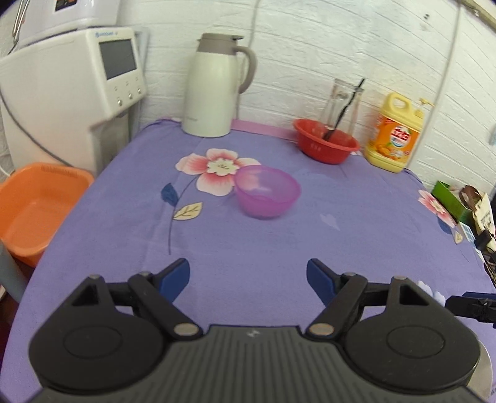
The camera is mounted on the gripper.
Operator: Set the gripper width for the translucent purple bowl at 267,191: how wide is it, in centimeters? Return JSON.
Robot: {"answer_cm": 9.9}
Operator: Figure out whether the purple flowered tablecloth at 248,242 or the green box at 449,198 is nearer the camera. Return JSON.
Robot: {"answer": "purple flowered tablecloth"}
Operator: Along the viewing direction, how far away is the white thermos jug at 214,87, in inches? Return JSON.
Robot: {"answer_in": 18.5}
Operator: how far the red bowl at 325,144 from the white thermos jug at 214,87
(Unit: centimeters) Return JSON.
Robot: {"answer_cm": 28.6}
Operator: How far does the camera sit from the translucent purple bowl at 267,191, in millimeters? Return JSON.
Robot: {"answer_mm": 392}
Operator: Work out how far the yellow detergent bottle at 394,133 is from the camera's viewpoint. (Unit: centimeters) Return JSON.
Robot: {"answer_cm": 56.5}
